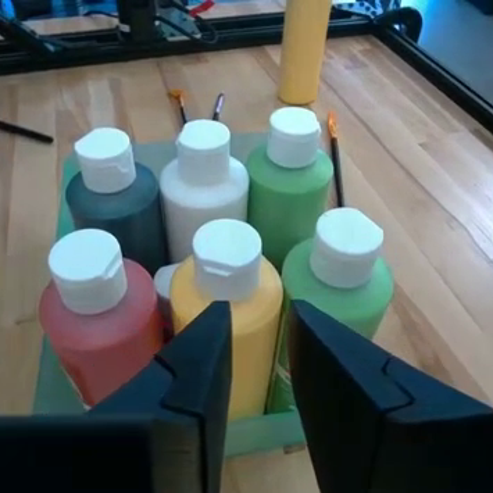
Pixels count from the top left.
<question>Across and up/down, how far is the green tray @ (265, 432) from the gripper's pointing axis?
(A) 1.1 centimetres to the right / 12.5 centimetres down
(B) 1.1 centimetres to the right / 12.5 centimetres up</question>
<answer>(A) 1.1 centimetres to the right / 12.5 centimetres down</answer>
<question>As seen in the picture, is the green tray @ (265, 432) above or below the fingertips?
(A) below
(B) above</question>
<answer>(A) below</answer>
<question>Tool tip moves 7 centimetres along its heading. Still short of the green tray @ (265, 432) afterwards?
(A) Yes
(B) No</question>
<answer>(A) Yes</answer>
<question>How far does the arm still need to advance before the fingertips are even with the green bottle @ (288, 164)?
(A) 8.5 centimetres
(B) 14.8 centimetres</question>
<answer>(B) 14.8 centimetres</answer>
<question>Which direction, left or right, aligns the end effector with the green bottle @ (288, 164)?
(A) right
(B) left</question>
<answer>(A) right</answer>
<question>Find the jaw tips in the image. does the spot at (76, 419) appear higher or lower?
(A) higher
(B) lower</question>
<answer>(B) lower</answer>
